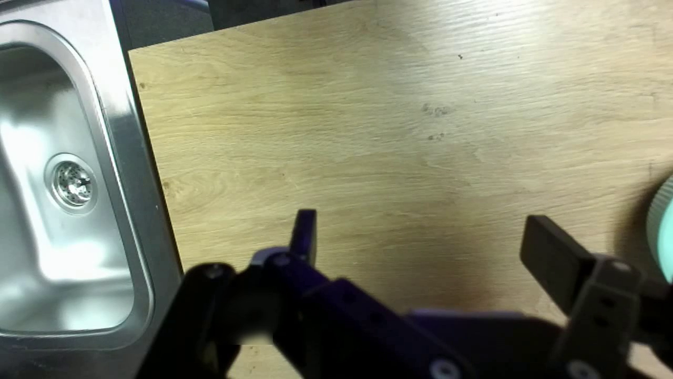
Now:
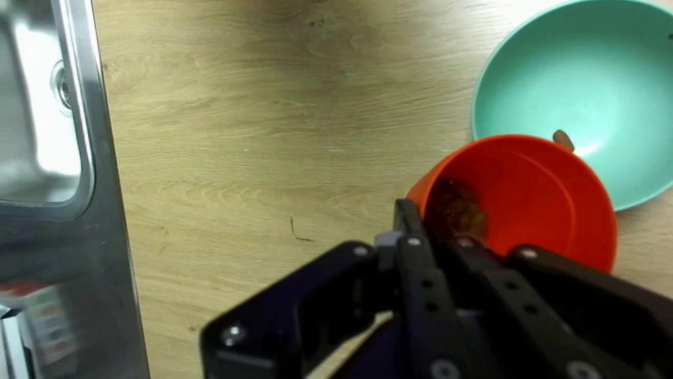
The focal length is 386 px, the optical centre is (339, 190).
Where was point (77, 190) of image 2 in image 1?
[129, 315]
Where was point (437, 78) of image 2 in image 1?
[573, 186]
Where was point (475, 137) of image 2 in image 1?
[658, 261]
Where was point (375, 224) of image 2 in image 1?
hidden
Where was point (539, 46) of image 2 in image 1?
out of view
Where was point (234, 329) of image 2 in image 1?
on the gripper
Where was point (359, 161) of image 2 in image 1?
[489, 267]
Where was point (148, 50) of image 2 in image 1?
[224, 167]
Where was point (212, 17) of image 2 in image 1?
[307, 131]
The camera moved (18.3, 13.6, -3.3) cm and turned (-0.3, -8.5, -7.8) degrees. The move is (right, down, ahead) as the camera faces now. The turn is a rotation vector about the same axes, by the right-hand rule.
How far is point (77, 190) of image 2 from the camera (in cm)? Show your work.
In image 1: (129, 315)
Lens distortion: small
With the camera's turn undone = (129, 315) rotated by (0.3, 8.5, 7.8) degrees = (185, 281)
Parallax in x = 185 - 77 = 108 px
Pixels from centre = 185 - 339 = -154 px
Depth = (focal length * move right - pixels from centre * move ahead) / parallax = (386 * 18.3 - (-154) * (-3.3)) / 108 = (7063.8 - 508.2) / 108 = 6555.6 / 108 = 60.7 cm
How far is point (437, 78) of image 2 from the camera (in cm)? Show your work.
In image 1: (573, 186)
Lens distortion: small
With the camera's turn undone = (573, 186) rotated by (0.3, 8.5, 7.8) degrees = (658, 223)
Parallax in x = 658 - 437 = 221 px
Pixels from centre = 658 - 339 = 319 px
Depth = (focal length * move right - pixels from centre * move ahead) / parallax = (386 * 18.3 - 319 * (-3.3)) / 221 = (7063.8 - (-1052.7)) / 221 = 8116.5 / 221 = 36.7 cm
